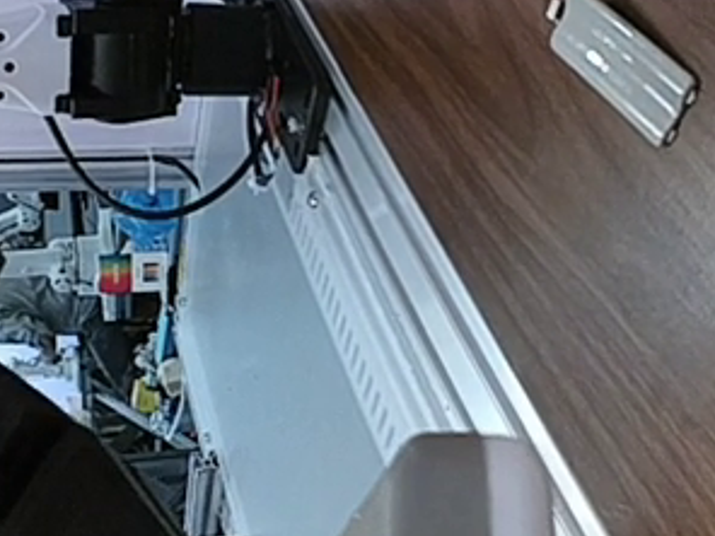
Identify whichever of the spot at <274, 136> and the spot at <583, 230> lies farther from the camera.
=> The spot at <274, 136>
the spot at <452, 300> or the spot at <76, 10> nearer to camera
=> The spot at <452, 300>
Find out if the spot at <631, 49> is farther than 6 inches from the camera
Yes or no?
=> Yes
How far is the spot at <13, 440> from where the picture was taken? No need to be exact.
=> 5 inches
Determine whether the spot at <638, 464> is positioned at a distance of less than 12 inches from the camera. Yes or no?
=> Yes
